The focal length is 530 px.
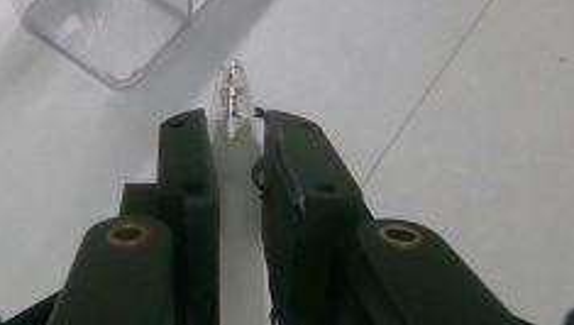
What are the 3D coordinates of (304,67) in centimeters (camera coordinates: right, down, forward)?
(0.6, -3.8, 22.0)

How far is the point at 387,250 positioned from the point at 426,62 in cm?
16.7

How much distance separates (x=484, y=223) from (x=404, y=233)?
13.5 centimetres

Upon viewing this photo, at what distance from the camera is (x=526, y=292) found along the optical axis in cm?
19.8

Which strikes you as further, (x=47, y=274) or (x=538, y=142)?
(x=538, y=142)

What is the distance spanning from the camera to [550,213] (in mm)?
212

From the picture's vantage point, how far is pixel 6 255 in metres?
0.170

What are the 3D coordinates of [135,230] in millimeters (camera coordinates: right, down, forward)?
(-23, 10, 77)

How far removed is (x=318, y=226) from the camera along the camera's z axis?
8.2cm

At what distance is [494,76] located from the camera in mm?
233

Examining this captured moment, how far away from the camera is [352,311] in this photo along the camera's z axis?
0.081 metres

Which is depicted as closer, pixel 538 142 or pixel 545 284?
pixel 545 284

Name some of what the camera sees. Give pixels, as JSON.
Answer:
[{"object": "clear pen", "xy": [238, 267]}]

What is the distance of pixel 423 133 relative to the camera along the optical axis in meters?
0.217

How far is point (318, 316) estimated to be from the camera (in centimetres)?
8.7

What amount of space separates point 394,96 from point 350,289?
5.92 inches

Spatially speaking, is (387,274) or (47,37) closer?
(387,274)

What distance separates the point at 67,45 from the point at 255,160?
0.143 m
